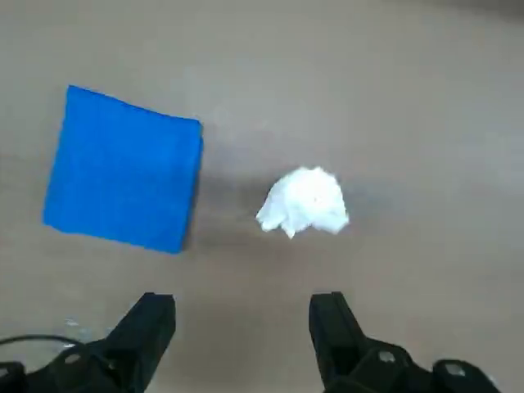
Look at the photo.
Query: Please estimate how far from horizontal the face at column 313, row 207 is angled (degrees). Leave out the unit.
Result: 16
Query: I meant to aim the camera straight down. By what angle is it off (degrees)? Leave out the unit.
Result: 9
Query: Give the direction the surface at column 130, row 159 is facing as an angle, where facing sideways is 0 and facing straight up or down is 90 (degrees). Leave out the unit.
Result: 85
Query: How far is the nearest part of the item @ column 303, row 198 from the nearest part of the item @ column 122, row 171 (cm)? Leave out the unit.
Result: 9.1
